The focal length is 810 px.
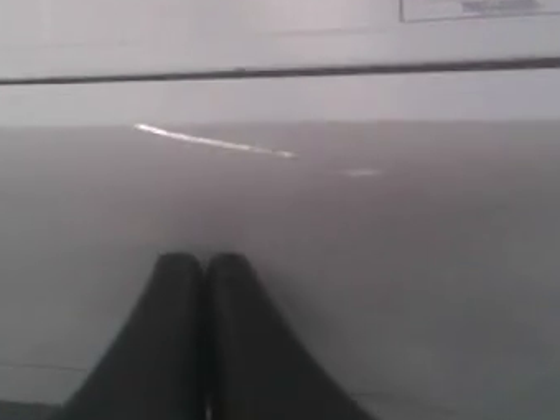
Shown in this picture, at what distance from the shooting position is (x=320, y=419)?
0.080 metres

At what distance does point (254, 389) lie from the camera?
0.281 feet

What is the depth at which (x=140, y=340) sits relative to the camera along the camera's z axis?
0.095 m

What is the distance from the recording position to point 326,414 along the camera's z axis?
0.266 feet

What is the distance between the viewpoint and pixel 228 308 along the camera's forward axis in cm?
10.3

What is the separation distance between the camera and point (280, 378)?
87mm

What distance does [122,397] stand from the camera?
83 mm
